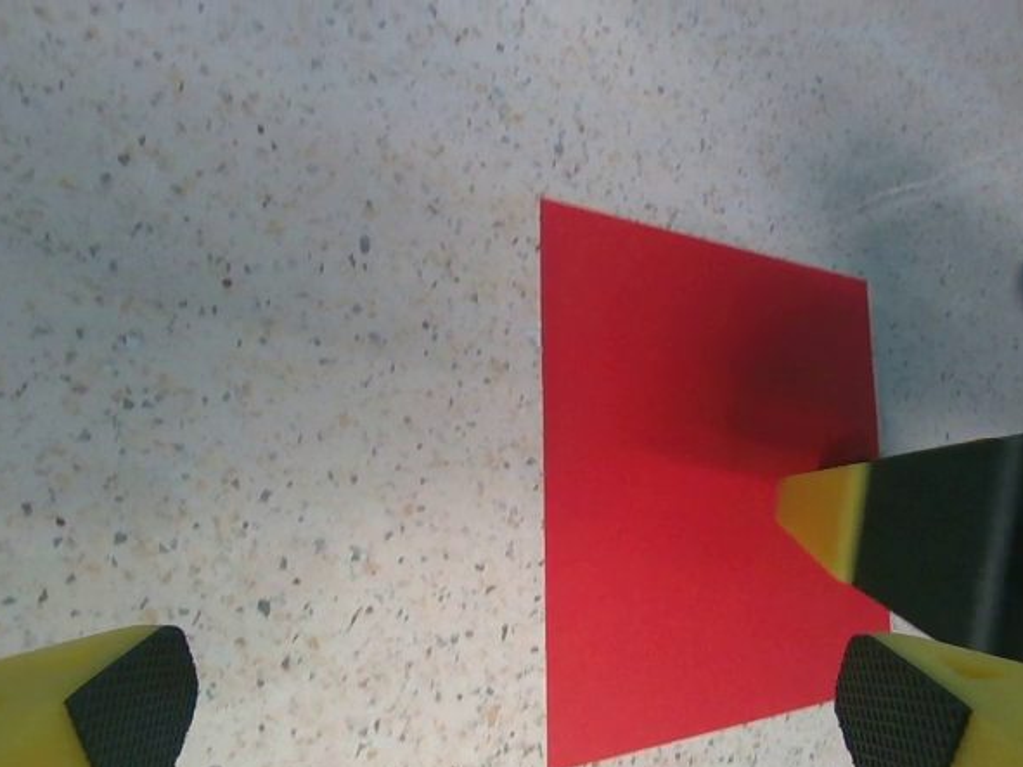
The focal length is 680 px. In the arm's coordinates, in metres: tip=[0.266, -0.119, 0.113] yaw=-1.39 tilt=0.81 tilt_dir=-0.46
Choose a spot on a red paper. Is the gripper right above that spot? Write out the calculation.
Red paper: pixel (707, 367)
Going straight down, the gripper lands at: (312, 588)
Error right in the image ≈ 0.150 m
Error up in the image ≈ 0.078 m
Image right, in the arm's axes = (cos(yaw), sin(yaw)) = (cos(-1.39), sin(-1.39)) = (0.180, -0.984)
Image up, in the arm's axes = (-sin(yaw), cos(yaw)) = (0.984, 0.180)
Move = error right × image right + error up × image up = 0.150 × (0.180, -0.984) + 0.078 × (0.984, 0.180) = (0.104, -0.134) m
Goal = tip + move = (0.266, -0.119) + (0.104, -0.134) = (0.370, -0.253) m
Distance to move = √(0.104² + (-0.134)²) = 0.170 m
Lined up (within 0.02 m)? 0.170 ≥ 0.02, so no
